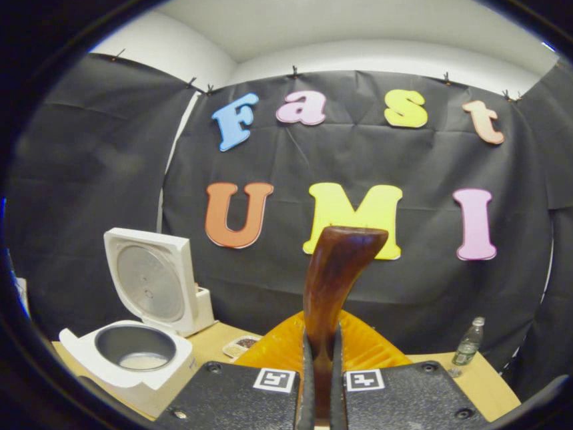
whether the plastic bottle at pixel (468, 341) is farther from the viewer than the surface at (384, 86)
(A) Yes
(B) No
B
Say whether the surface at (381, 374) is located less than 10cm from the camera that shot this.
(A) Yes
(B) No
A
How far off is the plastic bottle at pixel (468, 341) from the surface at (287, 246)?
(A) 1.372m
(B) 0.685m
B
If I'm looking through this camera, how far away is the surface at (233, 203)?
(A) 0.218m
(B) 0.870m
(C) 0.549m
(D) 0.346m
B
